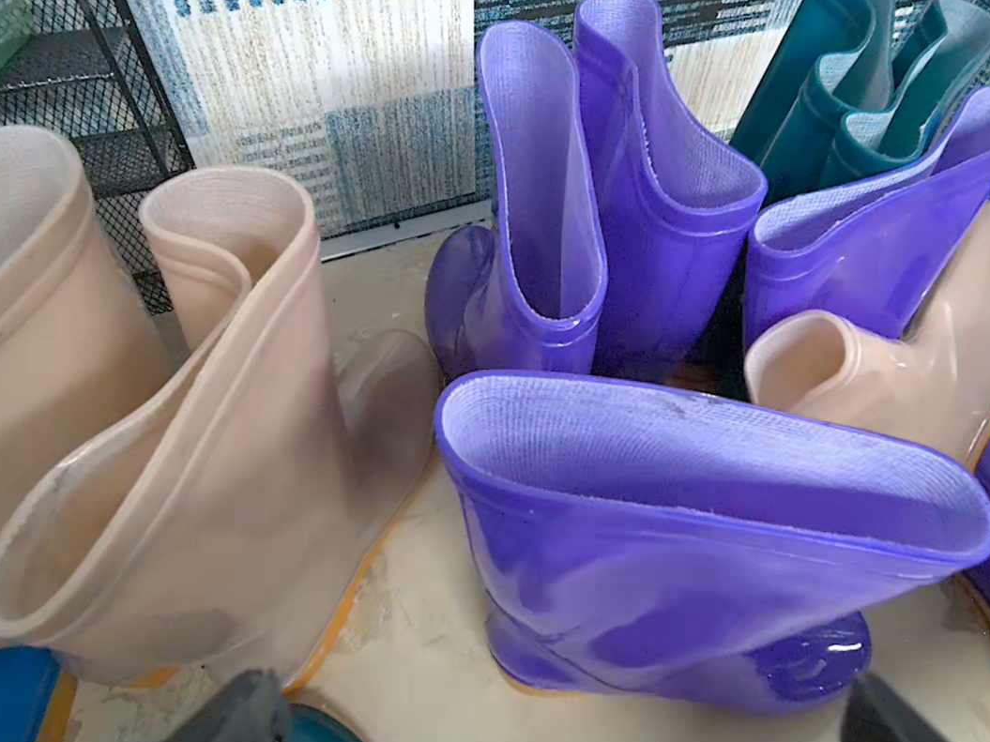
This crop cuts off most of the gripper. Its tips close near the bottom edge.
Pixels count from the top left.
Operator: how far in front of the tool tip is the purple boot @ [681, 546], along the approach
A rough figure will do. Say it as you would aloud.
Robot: Eight centimetres
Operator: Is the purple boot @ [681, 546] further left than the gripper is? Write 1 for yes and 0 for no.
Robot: 0
